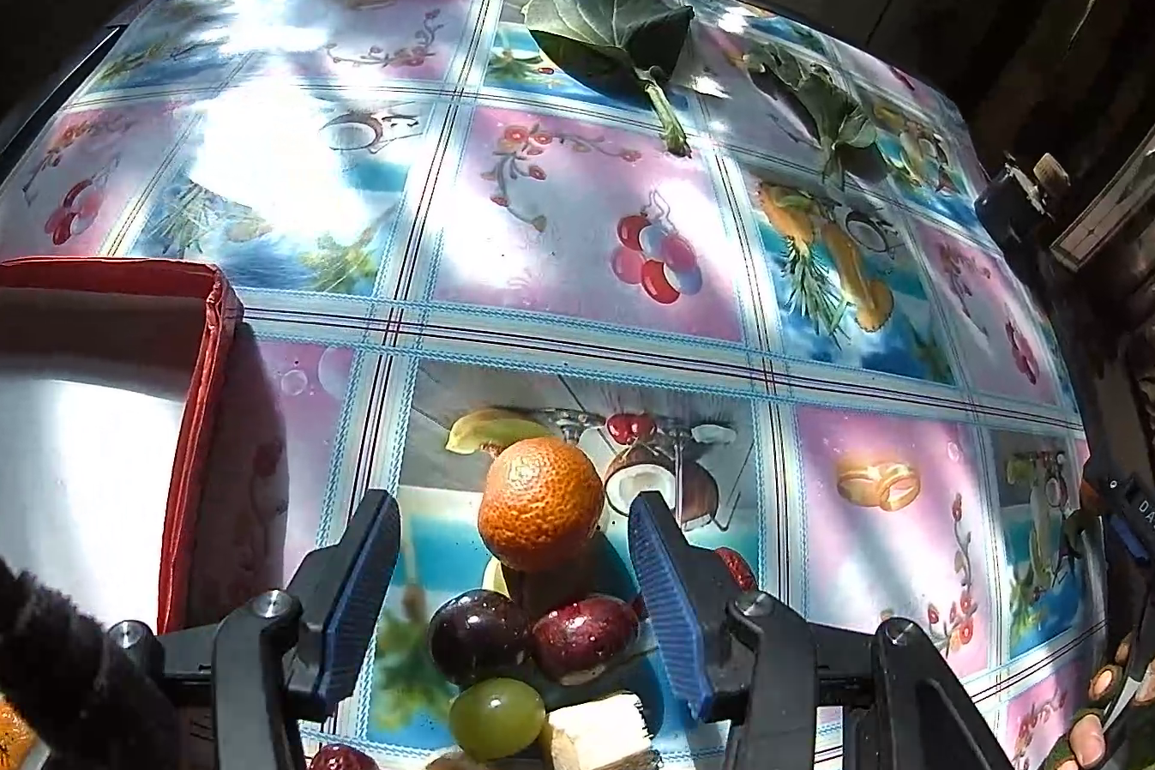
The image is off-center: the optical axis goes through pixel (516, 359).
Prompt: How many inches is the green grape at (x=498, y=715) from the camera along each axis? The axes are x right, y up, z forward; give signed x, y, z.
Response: (-0.2, -3.4, 4.3)

